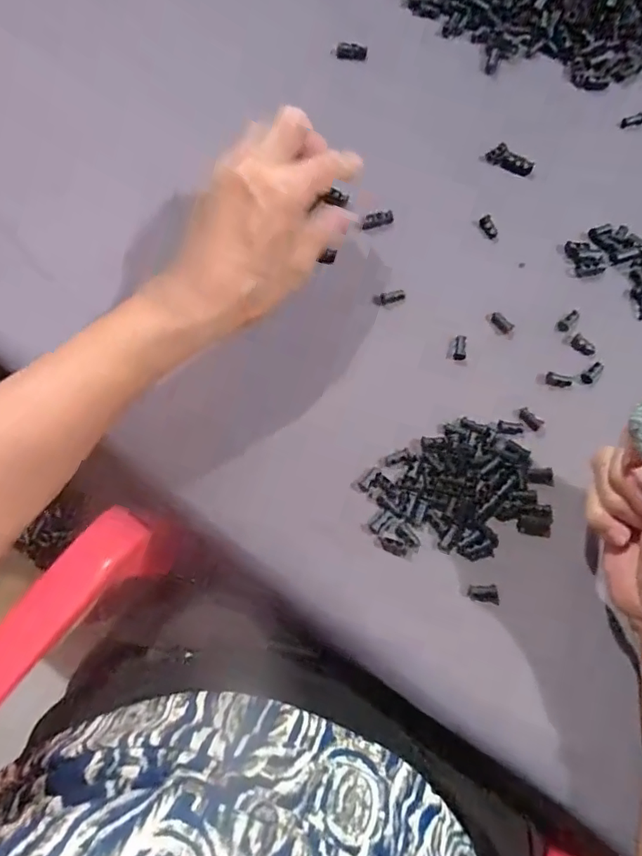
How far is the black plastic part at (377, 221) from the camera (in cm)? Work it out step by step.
Endpoints: (360, 224), (393, 217)
Real size ≈ 2.4 cm
Apparent size = sqrt((393 - 360)^2 + (224 - 217)^2) = 34 px
Focal length ≈ 530 px
Depth = focal length * real size / apparent size = 530 * 2.4 / 34 = 37.4 cm
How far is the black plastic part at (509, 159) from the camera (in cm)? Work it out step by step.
Endpoints: (490, 150), (531, 172)
Real size ≈ 3.6 cm
Apparent size = sqrt((531 - 490)^2 + (172 - 150)^2) = 47 px
Depth = focal length * real size / apparent size = 530 * 3.6 / 47 = 40.6 cm
